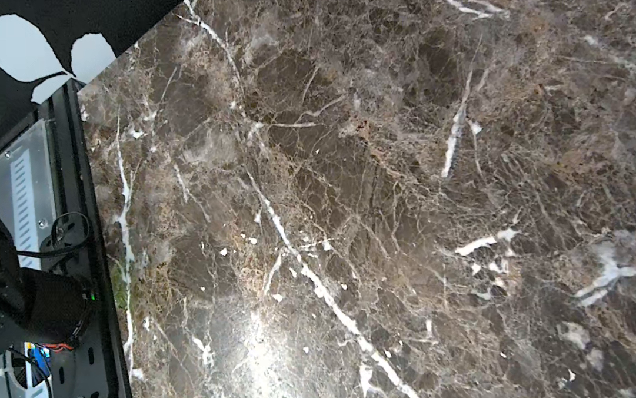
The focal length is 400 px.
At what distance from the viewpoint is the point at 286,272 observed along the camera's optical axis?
0.327 meters

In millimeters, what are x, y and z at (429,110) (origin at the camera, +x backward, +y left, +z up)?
(-329, -87, 65)

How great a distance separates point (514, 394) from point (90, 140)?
0.498 m

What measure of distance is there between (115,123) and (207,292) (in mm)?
251

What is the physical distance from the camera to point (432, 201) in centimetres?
30.5

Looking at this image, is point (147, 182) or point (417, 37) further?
point (147, 182)

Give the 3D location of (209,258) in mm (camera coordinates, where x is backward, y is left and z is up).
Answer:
(-358, 102, -52)

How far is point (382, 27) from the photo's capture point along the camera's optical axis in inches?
14.64

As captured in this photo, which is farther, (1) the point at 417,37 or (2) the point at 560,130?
(1) the point at 417,37

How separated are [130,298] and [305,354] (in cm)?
19.1

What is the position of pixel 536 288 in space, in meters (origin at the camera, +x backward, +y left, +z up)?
(-0.264, -0.138, -0.054)

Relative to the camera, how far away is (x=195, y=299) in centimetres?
34.9

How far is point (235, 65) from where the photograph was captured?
0.424 m

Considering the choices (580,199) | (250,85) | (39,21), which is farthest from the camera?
(39,21)

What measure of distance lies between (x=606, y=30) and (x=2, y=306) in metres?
0.491

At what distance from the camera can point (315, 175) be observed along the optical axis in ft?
1.138

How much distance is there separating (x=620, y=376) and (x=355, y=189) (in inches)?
7.71

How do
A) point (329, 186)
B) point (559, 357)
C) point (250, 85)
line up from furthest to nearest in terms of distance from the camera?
point (250, 85) → point (329, 186) → point (559, 357)

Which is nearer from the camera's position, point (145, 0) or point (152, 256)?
point (152, 256)

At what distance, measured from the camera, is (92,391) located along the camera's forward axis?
1.129 ft

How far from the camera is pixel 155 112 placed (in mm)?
447

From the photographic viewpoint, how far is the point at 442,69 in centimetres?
33.8
